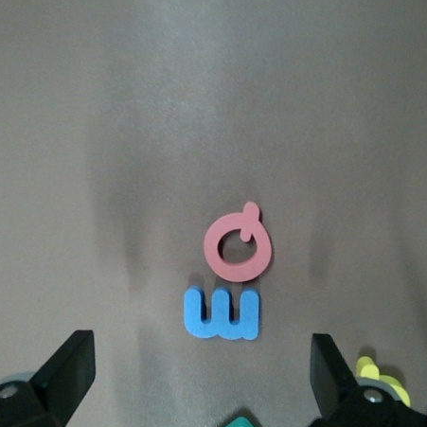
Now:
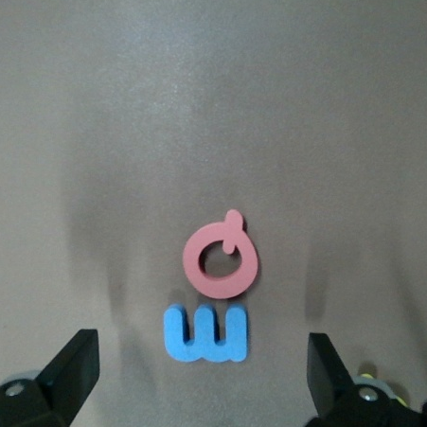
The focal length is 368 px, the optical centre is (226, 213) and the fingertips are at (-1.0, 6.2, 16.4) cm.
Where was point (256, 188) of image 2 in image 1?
[272, 183]
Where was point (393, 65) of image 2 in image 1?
[401, 75]
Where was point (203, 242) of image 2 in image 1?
[222, 231]
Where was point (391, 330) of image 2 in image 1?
[390, 317]
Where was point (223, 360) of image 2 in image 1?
[236, 338]
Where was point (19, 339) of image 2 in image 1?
[51, 313]
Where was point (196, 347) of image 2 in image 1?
[212, 326]
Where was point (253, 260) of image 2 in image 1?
[267, 248]
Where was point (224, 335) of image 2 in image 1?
[238, 315]
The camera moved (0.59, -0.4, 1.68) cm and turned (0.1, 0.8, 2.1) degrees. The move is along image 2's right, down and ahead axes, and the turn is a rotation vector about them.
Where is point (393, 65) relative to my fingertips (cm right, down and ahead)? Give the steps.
Match in image 1: (401, 75)
Lens distortion: small
Without the rotation = (401, 75) rotated by (-0.1, -0.8, -2.1) degrees = (390, 70)
Shift in y = 70 - 65 = 5 px, too small to triangulate
Estimated depth: about 15.5 cm
Right of the camera = (x - centre x) * depth / focal length = (393 - 226) * 15.5 / 368 = 7.0 cm
Down from the camera = (y - centre y) * depth / focal length = (65 - 213) * 15.5 / 368 = -6.2 cm
From the fingertips = (right, down, depth) - fingertips = (7.0, -6.2, 15.5) - (-1.0, 6.2, 16.4) = (8.0, -12.4, -0.9) cm
Between the fingers? no
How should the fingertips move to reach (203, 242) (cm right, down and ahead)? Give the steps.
Match in image 1: (222, 231)
Lens distortion: small
Without the rotation = (222, 231) rotated by (-0.1, -0.8, -2.1) degrees = (218, 232)
Shift in x = 218 - 203 = 15 px
Pixels from centre = 218 - 226 = -8 px
Depth = (focal length * move right - pixels from centre * move ahead) / shift = (368 * 0.59 - (-8) * 1.68) / 15 = (217.12 - (-13.44)) / 15 = 230.56 / 15 = 15.4 cm
Right of the camera = (x - centre x) * depth / focal length = (203 - 226) * 15.4 / 368 = -1.0 cm
Down from the camera = (y - centre y) * depth / focal length = (242 - 213) * 15.4 / 368 = 1.2 cm
From the fingertips = (right, down, depth) - fingertips = (-1.0, 1.2, 15.4) - (-1.0, 6.2, 16.4) = (0.0, -5.0, -1.0) cm
Between the fingers? no
